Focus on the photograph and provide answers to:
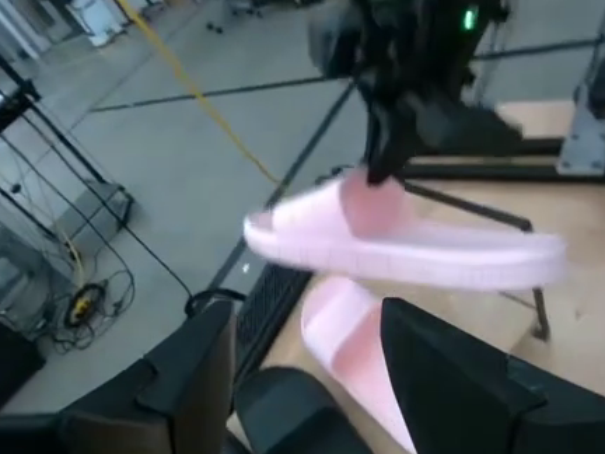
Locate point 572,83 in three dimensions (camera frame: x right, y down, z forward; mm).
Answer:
(1137, -608, 2024)

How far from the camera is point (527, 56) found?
2.280 m

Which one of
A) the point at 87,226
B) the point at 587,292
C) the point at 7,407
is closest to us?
the point at 587,292

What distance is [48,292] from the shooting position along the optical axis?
8.026 ft

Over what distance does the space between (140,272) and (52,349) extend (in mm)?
601

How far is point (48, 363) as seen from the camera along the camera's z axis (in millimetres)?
2182

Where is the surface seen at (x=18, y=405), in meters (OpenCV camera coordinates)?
(-1.380, 0.870, 2.063)

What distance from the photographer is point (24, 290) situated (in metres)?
2.384

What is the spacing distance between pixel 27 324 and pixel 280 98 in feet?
6.792

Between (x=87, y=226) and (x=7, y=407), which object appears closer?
(x=7, y=407)

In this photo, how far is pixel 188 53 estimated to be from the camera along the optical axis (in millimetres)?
4647

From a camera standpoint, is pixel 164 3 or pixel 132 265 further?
pixel 164 3

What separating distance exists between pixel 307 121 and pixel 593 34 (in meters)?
1.420

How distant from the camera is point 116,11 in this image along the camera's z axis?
18.316 ft

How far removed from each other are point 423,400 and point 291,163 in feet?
7.945

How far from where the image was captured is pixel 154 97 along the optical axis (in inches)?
158.27

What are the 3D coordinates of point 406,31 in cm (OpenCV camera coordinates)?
(6.1, -11.5, 27.4)

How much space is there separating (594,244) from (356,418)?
34.3 centimetres

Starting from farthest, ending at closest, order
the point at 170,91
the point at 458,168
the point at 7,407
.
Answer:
the point at 170,91 > the point at 7,407 > the point at 458,168

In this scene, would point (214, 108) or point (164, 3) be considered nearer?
point (214, 108)

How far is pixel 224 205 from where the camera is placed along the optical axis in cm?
248.3

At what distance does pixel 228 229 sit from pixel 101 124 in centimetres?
271.5

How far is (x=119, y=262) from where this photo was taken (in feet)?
8.323
